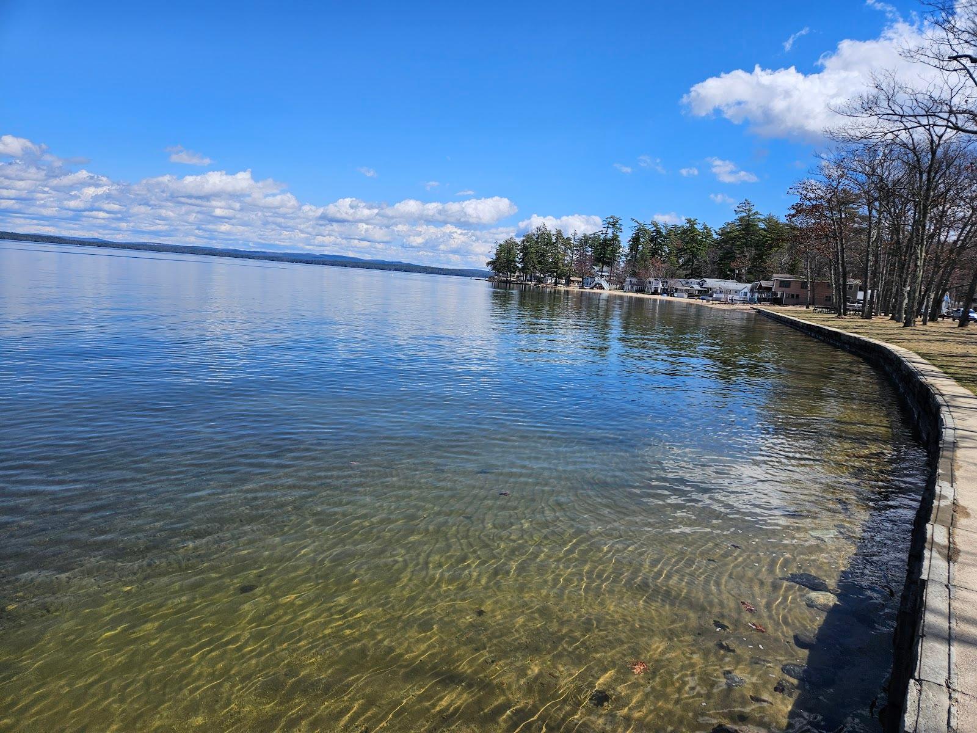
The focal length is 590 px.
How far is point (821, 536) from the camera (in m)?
7.445
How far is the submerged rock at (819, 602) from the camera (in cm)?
588.7
